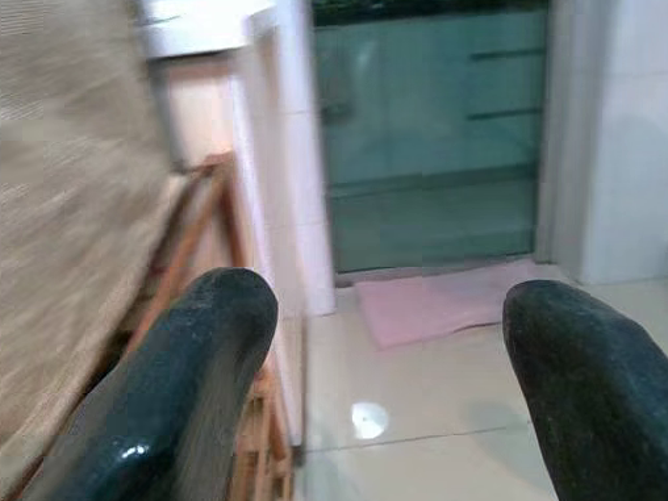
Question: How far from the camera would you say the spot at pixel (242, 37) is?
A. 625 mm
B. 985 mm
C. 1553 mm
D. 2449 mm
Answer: A

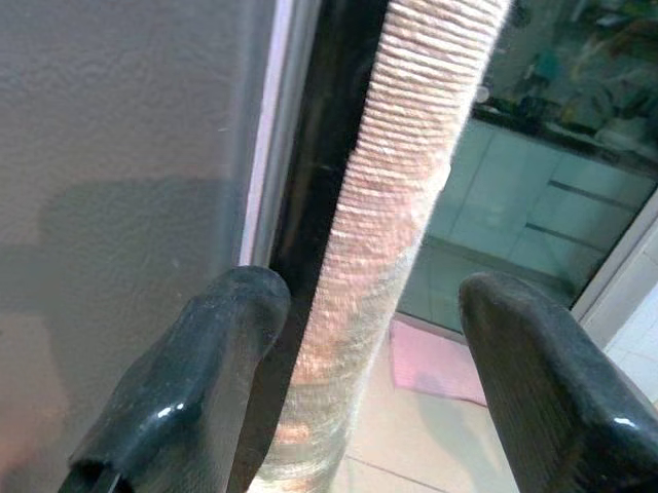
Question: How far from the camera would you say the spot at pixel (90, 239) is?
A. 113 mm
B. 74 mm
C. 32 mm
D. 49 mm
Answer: A

